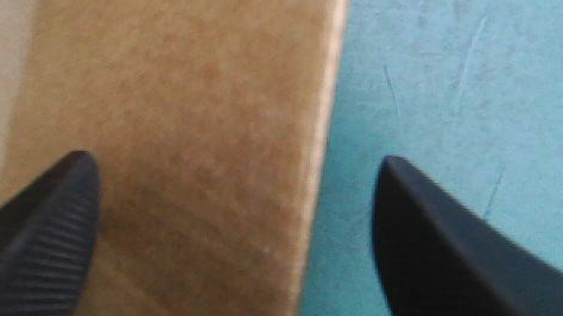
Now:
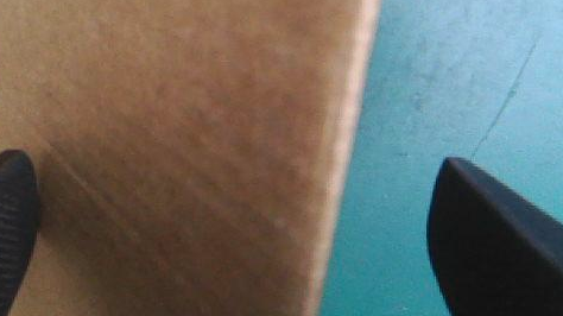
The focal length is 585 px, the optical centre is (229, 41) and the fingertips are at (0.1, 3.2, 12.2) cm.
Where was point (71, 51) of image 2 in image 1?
[97, 138]
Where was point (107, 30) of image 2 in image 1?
[133, 115]
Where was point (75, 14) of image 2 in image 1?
[105, 106]
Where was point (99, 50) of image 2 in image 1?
[123, 133]
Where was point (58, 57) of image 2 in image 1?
[83, 146]
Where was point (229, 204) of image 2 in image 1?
[228, 243]
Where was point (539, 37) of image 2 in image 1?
[504, 169]
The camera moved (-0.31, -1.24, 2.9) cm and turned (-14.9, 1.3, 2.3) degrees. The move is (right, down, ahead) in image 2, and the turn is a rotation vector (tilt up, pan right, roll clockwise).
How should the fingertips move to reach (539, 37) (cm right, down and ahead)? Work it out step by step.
Same point in image 1: (504, 169)
Lens distortion: small
Corrected for the turn = (504, 169) rotated by (14.9, -1.3, -2.3) degrees = (484, 4)
Shift in x = 484 − 539 = -55 px
Pixels from centre = 484 − 229 = 255 px
Depth = (focal length × move right − pixels from centre × move ahead) ÷ shift = (585 × (-0.31) − 255 × 2.9) ÷ (-55) = (-181.35 − 739.5) ÷ (-55) = -920.85 ÷ (-55) = 16.7 cm
Right of the camera = (x − centre x) × depth ÷ focal length = (539 − 229) × 16.7 ÷ 585 = 8.8 cm
Down from the camera = (y − centre y) × depth ÷ focal length = (37 − 41) × 16.7 ÷ 585 = -0.1 cm
From the fingertips = (right, down, depth) − fingertips = (8.8, -0.1, 16.7) − (0.1, 3.2, 12.2) = (8.7, -3.3, 4.5) cm
Between the fingers? no
